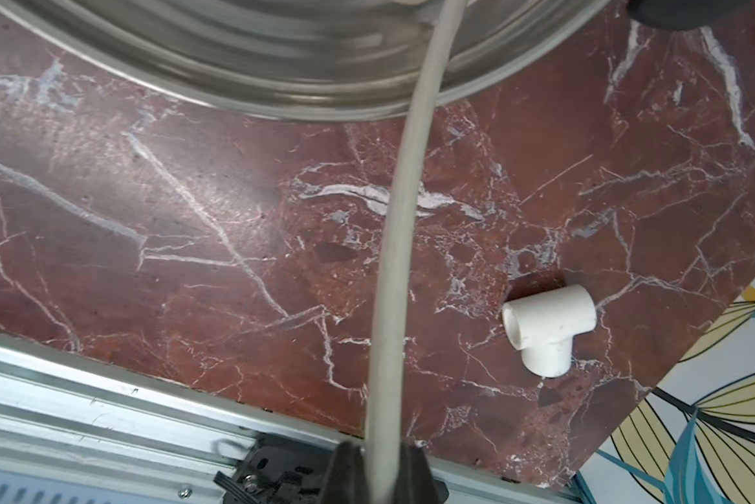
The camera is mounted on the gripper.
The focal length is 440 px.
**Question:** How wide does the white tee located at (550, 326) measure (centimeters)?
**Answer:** About 6.7cm.

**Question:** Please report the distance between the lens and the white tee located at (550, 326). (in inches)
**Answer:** About 12.7in.

